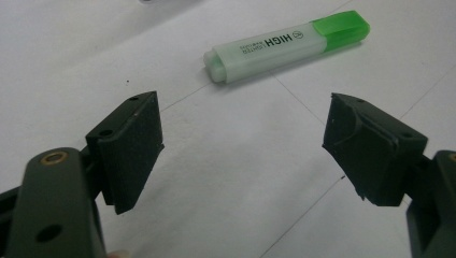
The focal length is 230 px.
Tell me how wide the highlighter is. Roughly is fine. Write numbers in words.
Twenty-three millimetres.
